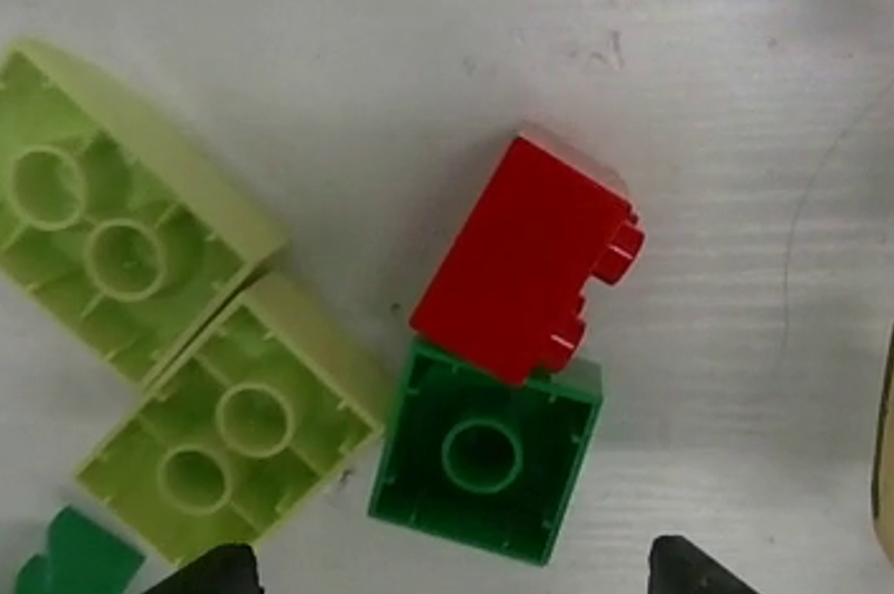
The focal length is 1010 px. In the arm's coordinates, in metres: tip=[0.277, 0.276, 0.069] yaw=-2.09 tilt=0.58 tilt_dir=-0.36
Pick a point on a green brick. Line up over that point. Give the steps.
Green brick: pixel (72, 184)
Spot straight below the gripper: (468, 514)
Gap right in the picture ~ -0.062 m
Gap up in the picture ~ 0.054 m
Picture right, in the arm's axes = (cos(yaw), sin(yaw)) = (cos(-2.09), sin(-2.09)) = (-0.496, -0.868)
Picture up, in the arm's axes = (-sin(yaw), cos(yaw)) = (0.868, -0.496)
Move = gap right * picture right + gap up * picture up = -0.062 * (-0.496, -0.868) + 0.054 * (0.868, -0.496) = (0.078, 0.027) m
Target = tip + move = (0.277, 0.276) + (0.078, 0.027) = (0.355, 0.303) m
Length of the move = sqrt(0.078**2 + 0.027**2) = 0.083 m
Lined up before the move (within 0.02 m)? 0.083 >= 0.02, so no
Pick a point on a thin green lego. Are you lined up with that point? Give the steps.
Thin green lego: pixel (260, 412)
Spot straight below the gripper: (468, 514)
Gap right in the picture ~ -0.035 m
Gap up in the picture ~ 0.017 m
Picture right, in the arm's axes = (cos(yaw), sin(yaw)) = (cos(-2.09), sin(-2.09)) = (-0.496, -0.868)
Picture up, in the arm's axes = (-sin(yaw), cos(yaw)) = (0.868, -0.496)
Move = gap right * picture right + gap up * picture up = -0.035 * (-0.496, -0.868) + 0.017 * (0.868, -0.496) = (0.032, 0.022) m
Target = tip + move = (0.277, 0.276) + (0.032, 0.022) = (0.309, 0.298) m
Length of the move = sqrt(0.032**2 + 0.022**2) = 0.039 m
Lined up (within 0.02 m)? 0.039 >= 0.02, so no
